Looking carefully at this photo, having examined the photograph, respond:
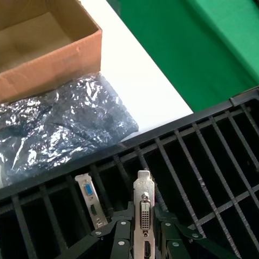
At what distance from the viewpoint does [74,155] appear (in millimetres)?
399

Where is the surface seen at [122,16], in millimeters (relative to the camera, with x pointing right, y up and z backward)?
(-35, 550, -1028)

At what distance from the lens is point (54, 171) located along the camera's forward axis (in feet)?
0.977

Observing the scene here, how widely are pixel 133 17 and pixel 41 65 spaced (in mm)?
763

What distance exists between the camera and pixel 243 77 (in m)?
0.678

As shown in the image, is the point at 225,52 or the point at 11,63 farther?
the point at 225,52

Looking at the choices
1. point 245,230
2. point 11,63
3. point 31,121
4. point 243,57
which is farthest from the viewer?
point 243,57

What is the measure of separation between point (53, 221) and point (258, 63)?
702 mm

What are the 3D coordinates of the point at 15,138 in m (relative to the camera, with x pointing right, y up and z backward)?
(-0.203, -0.015, -0.375)

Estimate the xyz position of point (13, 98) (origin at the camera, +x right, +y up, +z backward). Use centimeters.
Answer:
(-20.2, 5.4, -37.0)

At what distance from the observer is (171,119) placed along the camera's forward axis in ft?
1.711

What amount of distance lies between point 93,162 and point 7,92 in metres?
0.190

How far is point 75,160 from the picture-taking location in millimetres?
307

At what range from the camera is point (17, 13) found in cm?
51.3

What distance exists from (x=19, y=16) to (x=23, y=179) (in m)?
0.405

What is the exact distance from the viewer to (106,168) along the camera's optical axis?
0.330 metres

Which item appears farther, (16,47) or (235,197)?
(16,47)

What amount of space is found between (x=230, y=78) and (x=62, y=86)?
0.577m

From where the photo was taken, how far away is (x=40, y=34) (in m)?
0.537

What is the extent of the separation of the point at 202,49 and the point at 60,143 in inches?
24.28

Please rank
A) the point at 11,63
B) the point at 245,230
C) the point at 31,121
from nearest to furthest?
the point at 245,230 < the point at 31,121 < the point at 11,63

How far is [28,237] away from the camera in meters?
0.284

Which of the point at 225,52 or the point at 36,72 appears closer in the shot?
the point at 36,72
